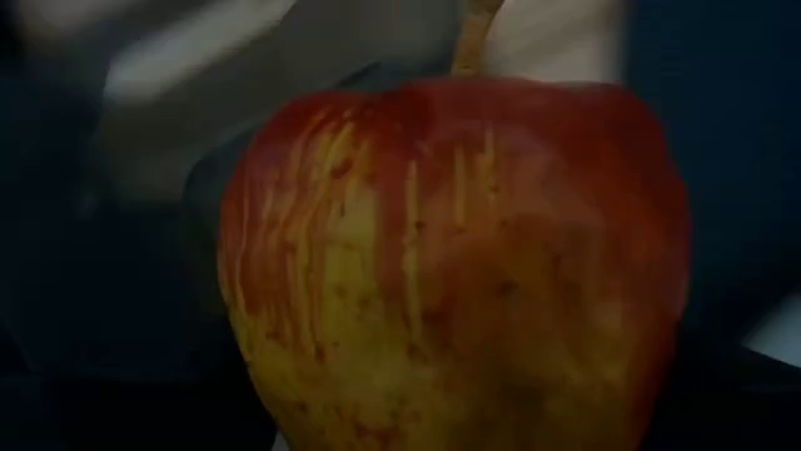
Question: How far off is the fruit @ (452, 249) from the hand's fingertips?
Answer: 0.056 metres

